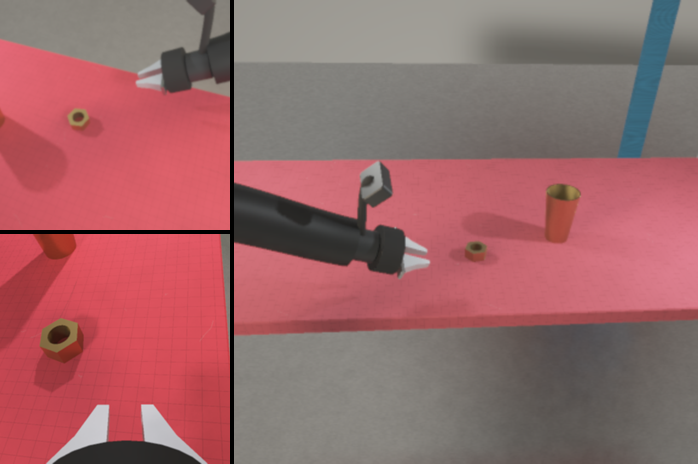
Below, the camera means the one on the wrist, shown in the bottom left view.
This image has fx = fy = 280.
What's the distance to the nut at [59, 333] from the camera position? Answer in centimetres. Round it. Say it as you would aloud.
thirty centimetres
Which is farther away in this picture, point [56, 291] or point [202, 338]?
point [56, 291]
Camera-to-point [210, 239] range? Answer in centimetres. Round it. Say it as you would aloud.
thirty-four centimetres
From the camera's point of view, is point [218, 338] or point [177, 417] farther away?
point [218, 338]
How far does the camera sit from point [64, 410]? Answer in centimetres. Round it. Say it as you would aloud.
twenty-five centimetres
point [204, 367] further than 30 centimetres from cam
no
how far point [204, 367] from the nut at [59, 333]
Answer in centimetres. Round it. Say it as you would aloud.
fifteen centimetres
